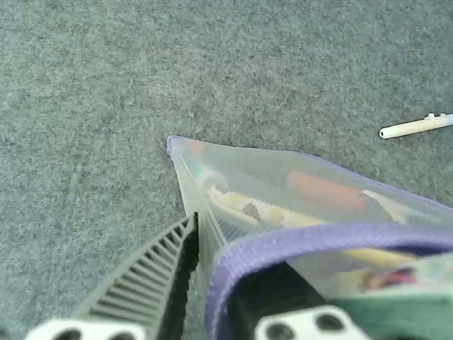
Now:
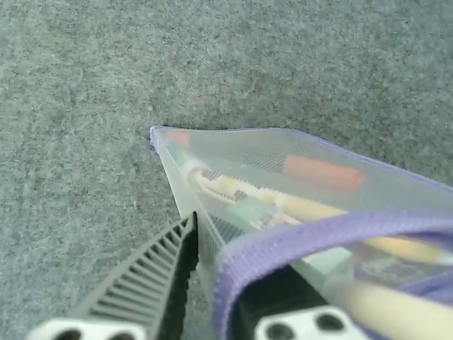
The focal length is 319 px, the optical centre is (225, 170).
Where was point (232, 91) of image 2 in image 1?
[265, 103]
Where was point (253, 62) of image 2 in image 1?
[284, 80]
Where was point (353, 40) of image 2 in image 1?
[374, 66]
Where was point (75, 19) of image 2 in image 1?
[128, 37]
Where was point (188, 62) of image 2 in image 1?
[226, 77]
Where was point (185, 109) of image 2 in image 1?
[222, 117]
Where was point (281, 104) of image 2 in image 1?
[311, 118]
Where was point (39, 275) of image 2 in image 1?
[77, 267]
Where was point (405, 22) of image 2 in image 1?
[420, 53]
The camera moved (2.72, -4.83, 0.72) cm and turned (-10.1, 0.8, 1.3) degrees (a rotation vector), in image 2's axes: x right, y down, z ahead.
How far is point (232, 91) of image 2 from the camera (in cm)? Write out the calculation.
Same point in image 1: (265, 103)
Lens distortion: small
With the camera's turn undone = (265, 103) rotated by (10.1, -0.8, -1.3) degrees = (260, 41)
Parallax in y = 41 - 91 = -50 px
Pixels from centre = 41 - 170 = -129 px
Depth = (focal length × move down - pixels from centre × move ahead) / parallax = (319 × (-4.83) - (-129) × 0.72) / (-50) = (-1540.77 - (-92.88)) / (-50) = -1447.89 / (-50) = 29.0 cm
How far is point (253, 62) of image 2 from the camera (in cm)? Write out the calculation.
Same point in image 1: (284, 80)
Lens distortion: small
With the camera's turn undone = (284, 80) rotated by (10.1, -0.8, -1.3) degrees = (280, 14)
Parallax in y = 14 - 62 = -48 px
Pixels from centre = 14 - 170 = -156 px
Depth = (focal length × move down - pixels from centre × move ahead) / parallax = (319 × (-4.83) - (-156) × 0.72) / (-48) = (-1540.77 - (-112.32)) / (-48) = -1428.45 / (-48) = 29.8 cm
